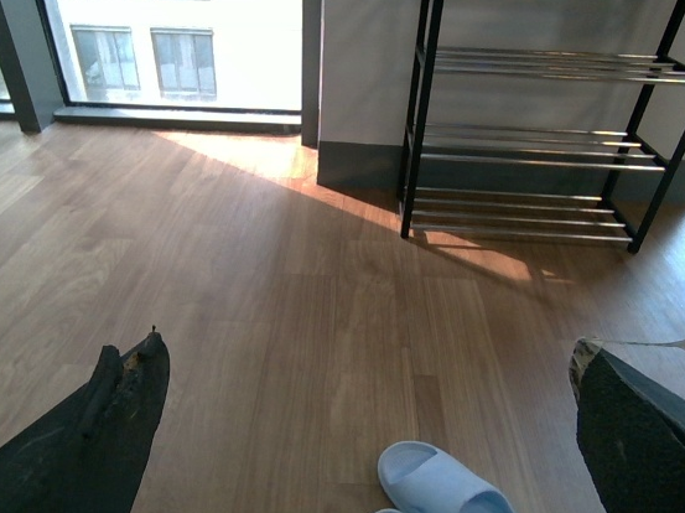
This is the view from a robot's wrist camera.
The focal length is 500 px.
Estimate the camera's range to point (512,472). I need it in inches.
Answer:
roughly 25.1 in
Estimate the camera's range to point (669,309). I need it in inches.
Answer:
roughly 36.0 in
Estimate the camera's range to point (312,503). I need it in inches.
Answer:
roughly 23.7 in
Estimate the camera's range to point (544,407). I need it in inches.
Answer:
roughly 28.3 in
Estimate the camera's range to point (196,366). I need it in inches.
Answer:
roughly 29.6 in
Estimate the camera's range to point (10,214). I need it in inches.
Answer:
roughly 42.6 in
